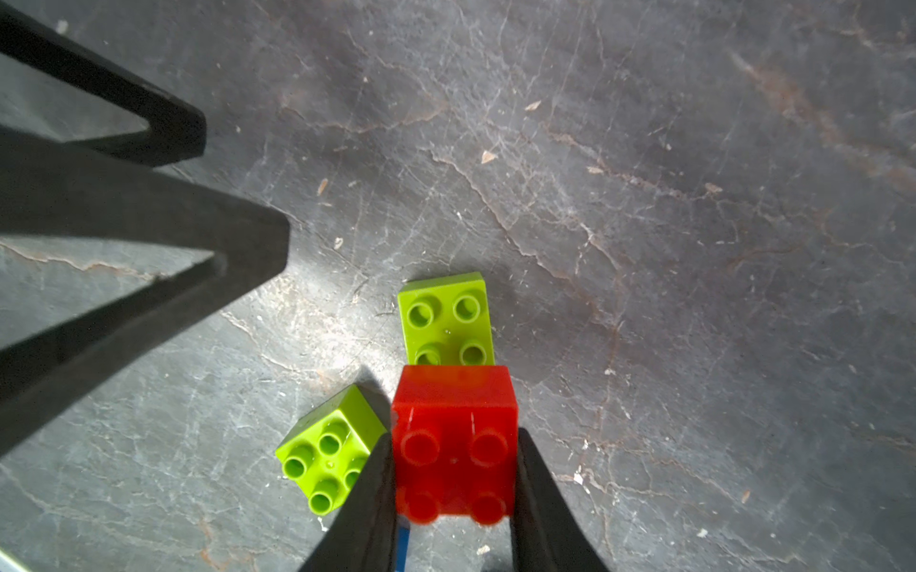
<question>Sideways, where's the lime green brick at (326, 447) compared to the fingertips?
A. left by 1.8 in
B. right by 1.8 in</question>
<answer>A.</answer>
